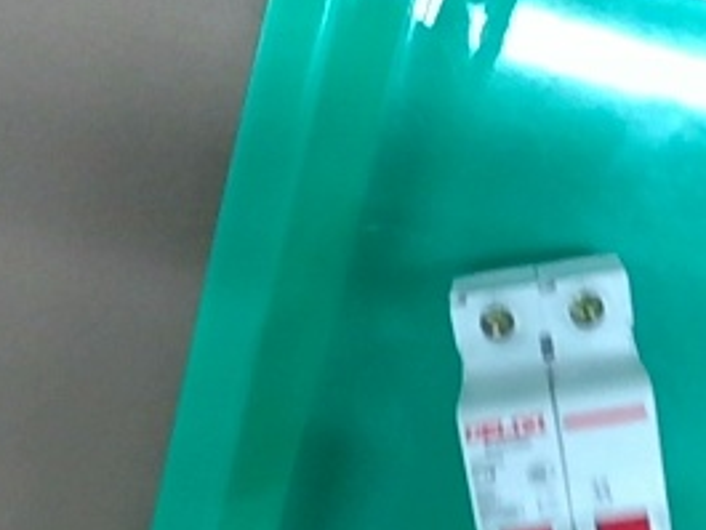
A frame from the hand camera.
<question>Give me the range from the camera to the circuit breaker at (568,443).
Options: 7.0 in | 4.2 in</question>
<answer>7.0 in</answer>
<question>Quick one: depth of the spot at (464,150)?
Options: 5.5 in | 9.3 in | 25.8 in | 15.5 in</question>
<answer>9.3 in</answer>
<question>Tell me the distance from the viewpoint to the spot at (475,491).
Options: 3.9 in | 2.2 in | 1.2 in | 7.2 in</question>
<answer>7.2 in</answer>
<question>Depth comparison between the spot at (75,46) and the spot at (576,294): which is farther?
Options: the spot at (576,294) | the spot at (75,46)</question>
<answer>the spot at (75,46)</answer>
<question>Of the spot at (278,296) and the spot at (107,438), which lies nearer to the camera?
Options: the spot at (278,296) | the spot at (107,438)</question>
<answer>the spot at (278,296)</answer>
